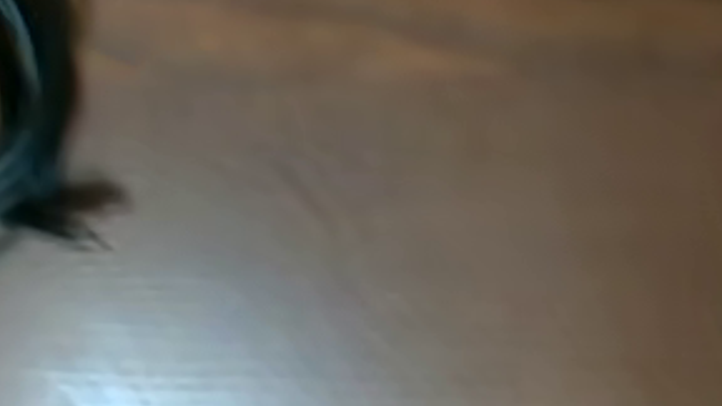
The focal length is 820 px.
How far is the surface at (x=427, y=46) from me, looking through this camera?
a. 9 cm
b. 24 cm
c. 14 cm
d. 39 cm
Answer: b.
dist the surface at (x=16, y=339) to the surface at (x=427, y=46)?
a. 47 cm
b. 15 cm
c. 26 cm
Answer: b.
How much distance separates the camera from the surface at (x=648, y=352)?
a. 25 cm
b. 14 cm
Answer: a.
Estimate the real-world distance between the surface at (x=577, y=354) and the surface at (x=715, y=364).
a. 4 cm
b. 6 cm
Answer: a.
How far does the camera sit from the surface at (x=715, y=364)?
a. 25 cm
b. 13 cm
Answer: a.
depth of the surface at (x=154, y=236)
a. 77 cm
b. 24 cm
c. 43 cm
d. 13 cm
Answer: b.
